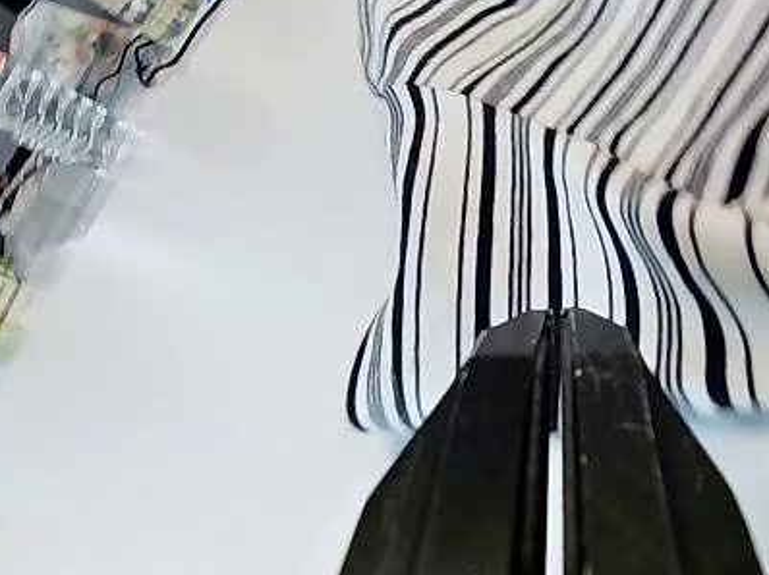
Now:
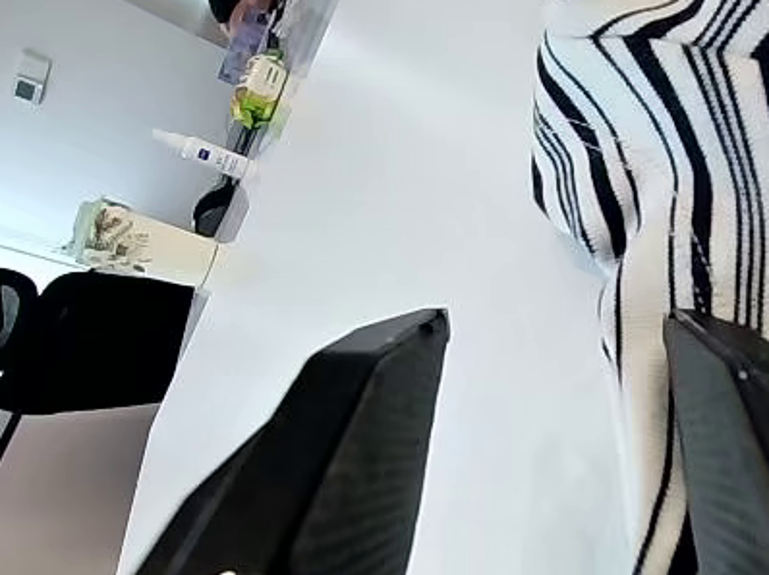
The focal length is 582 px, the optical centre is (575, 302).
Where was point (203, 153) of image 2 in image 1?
out of view
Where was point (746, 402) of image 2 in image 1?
on the gripper
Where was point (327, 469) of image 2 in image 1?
on the gripper
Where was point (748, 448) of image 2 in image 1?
on the gripper
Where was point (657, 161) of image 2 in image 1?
moved
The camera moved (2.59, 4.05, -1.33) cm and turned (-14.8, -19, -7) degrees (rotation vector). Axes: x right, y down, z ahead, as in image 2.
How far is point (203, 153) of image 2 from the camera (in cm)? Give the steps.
In image 1: out of view, so can't triangulate
Depth by eye: about 86.6 cm
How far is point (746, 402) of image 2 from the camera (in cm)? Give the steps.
In image 1: it moves with the camera, so can't triangulate
Depth by eye: about 6.7 cm
